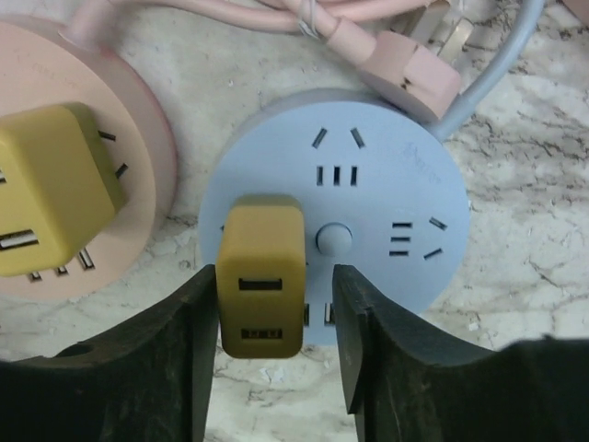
For the yellow plug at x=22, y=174 to end up at the round blue socket hub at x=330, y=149, does it shift right or left? Format: JSON
Answer:
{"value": "right"}
Is the yellow plug supposed to come closer to the camera or go farther from the camera to get to the round blue socket hub? Format: JSON
Answer:
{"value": "farther"}
